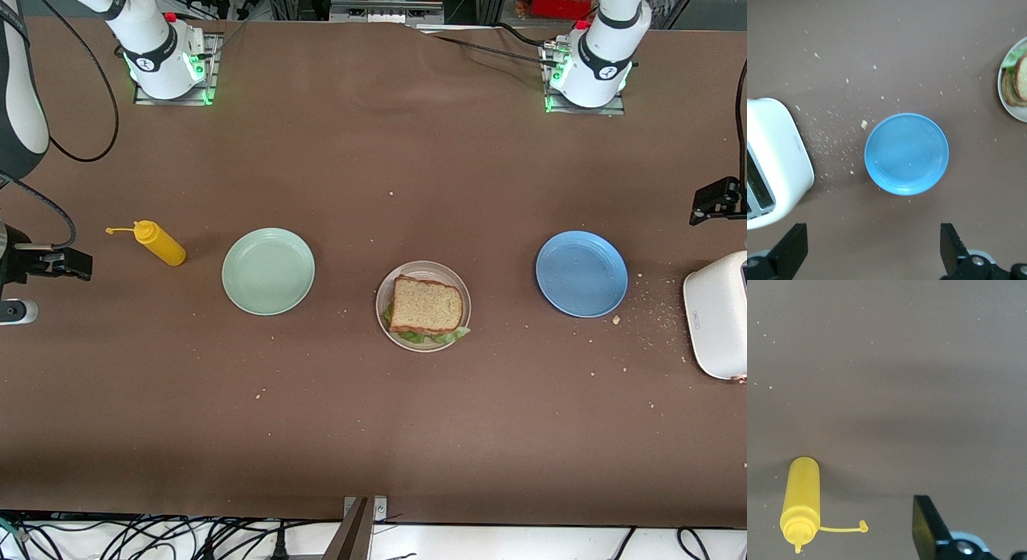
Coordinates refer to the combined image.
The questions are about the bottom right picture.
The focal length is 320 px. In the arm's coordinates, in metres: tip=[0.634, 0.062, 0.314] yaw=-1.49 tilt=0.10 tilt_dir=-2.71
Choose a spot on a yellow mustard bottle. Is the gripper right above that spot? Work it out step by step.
Yellow mustard bottle: pixel (800, 501)
Where the gripper would land: (828, 383)
Error right in the image: about -0.035 m
Error up in the image: about -0.121 m
Image right, in the arm's axes = (cos(yaw), sin(yaw)) = (cos(-1.49), sin(-1.49)) = (0.081, -0.997)
Image up, in the arm's axes = (-sin(yaw), cos(yaw)) = (0.997, 0.081)
Move = error right * image right + error up * image up = -0.035 * (0.081, -0.997) + (-0.121) * (0.997, 0.081) = (-0.123, 0.025) m
Goal = tip + move = (0.634, 0.062) + (-0.123, 0.025) = (0.511, 0.087) m
Distance to move = sqrt((-0.123)^2 + 0.025^2) = 0.126 m
Lined up (within 0.02 m)? 0.126 >= 0.02, so no
